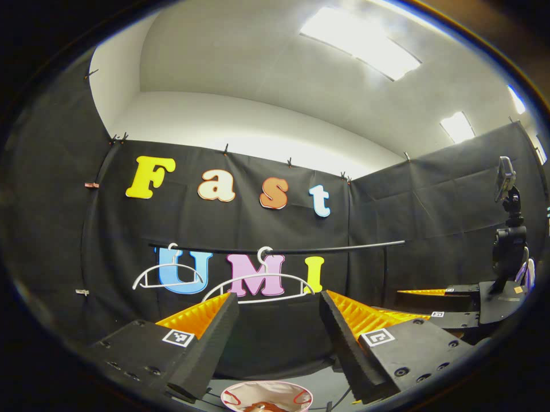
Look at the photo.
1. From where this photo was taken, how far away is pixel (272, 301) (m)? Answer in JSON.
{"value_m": 0.874}
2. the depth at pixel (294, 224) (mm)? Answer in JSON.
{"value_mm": 1063}
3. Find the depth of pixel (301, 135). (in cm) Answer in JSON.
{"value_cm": 178.4}
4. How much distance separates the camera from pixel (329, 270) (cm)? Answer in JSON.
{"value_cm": 99.2}
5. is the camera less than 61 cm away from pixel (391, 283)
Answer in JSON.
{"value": false}
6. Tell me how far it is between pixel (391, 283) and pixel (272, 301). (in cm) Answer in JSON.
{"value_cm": 66.2}
